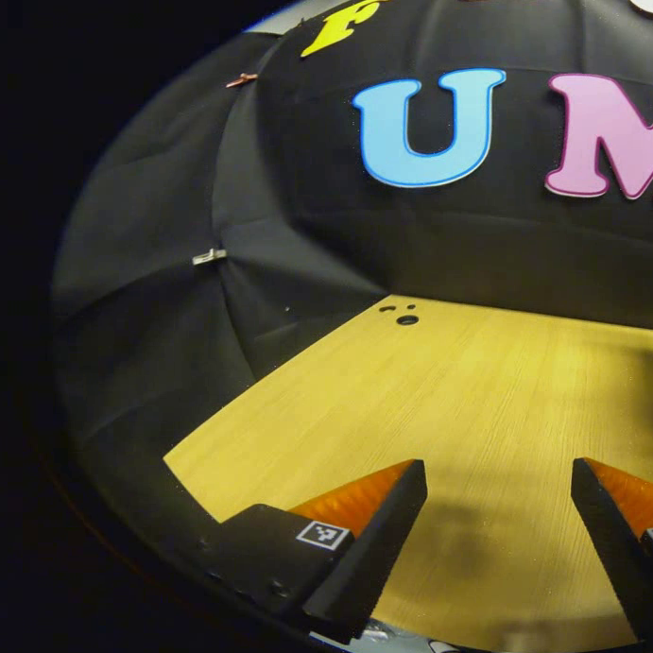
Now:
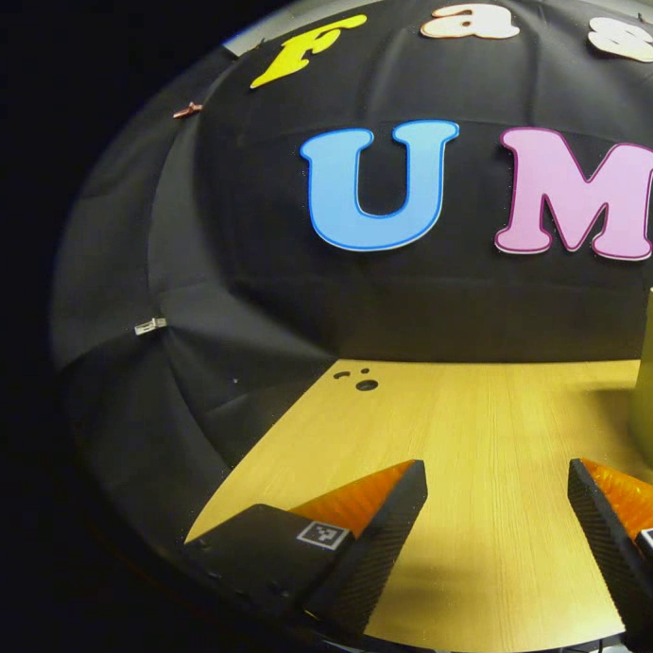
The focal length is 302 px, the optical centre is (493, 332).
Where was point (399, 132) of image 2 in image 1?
[445, 80]
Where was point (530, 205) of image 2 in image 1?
[584, 147]
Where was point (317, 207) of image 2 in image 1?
[368, 148]
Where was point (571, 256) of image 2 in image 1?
[630, 205]
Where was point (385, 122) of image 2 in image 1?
[431, 72]
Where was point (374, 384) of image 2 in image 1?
[415, 319]
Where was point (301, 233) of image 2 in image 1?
[355, 173]
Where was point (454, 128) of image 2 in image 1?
[500, 75]
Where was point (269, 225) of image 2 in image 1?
[326, 167]
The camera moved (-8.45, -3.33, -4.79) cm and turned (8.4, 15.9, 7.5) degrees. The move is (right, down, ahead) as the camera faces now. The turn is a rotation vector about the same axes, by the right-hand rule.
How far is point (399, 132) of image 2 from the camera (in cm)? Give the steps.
Match in image 1: (445, 80)
Lens distortion: too large to triangulate
Depth by eye ≈ 45.6 cm
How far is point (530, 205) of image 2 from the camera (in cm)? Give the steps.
Match in image 1: (584, 147)
Lens distortion: too large to triangulate
Depth by eye ≈ 55.2 cm
